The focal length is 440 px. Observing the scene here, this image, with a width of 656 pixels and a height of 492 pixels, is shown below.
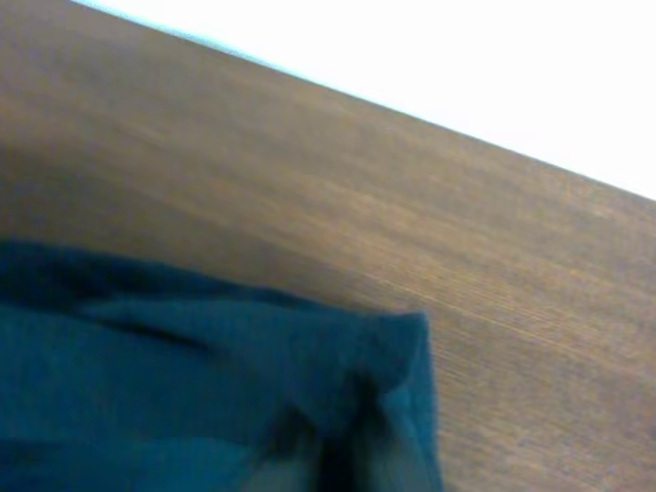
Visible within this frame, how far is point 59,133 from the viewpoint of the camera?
0.309 meters

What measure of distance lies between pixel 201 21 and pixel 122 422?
11.46 inches

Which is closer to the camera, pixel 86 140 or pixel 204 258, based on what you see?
pixel 204 258

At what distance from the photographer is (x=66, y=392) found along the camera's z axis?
21.9 centimetres

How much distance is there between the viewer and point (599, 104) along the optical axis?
28.6cm

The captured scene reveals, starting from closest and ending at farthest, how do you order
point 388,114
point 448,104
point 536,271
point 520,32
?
point 520,32
point 536,271
point 448,104
point 388,114

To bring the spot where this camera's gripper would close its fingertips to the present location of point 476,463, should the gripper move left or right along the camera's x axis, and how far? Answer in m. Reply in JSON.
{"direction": "right", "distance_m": 0.078}

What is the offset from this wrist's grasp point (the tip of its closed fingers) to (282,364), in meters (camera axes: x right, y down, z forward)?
(-0.026, 0.029, 0.142)

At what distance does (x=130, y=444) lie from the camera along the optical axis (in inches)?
8.39

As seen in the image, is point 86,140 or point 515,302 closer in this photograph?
point 515,302

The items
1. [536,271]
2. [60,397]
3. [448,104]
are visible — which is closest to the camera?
[60,397]

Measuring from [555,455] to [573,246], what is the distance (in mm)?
142

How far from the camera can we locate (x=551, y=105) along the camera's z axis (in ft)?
0.982

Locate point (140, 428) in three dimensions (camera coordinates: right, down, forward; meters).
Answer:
(-0.092, 0.089, 0.217)

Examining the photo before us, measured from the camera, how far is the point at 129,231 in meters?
0.279

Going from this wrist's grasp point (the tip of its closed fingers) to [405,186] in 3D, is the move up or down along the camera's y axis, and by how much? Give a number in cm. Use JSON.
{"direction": "up", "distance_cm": 7.7}

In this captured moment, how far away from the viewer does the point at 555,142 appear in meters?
0.324

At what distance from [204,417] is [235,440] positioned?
2.0 cm

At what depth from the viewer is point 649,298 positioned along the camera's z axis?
29.5 cm

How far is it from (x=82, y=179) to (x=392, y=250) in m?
0.210

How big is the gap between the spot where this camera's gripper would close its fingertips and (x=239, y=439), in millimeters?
145

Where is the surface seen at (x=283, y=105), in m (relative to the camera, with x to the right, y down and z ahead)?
(-0.034, -0.108, 0.343)

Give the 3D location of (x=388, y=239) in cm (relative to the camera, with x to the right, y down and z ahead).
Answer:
(4.1, -0.4, 29.5)

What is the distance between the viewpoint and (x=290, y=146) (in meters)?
0.324

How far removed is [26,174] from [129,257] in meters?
0.097

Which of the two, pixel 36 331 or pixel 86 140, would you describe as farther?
pixel 86 140

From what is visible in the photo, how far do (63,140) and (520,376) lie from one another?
13.22 inches
